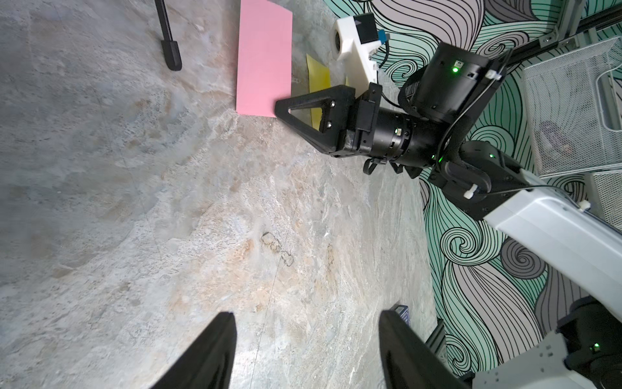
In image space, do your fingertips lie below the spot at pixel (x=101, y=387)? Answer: No.
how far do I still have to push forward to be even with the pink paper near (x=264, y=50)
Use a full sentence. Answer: Only counting the approach direction, the pink paper near (x=264, y=50) is forward of the fingertip plane by 0.246 m.
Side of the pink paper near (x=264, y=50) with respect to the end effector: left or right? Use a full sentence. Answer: From the hand's current position, the pink paper near (x=264, y=50) is to the left.
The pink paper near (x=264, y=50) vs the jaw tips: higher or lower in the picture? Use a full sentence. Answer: In the picture, the pink paper near (x=264, y=50) appears higher than the jaw tips.
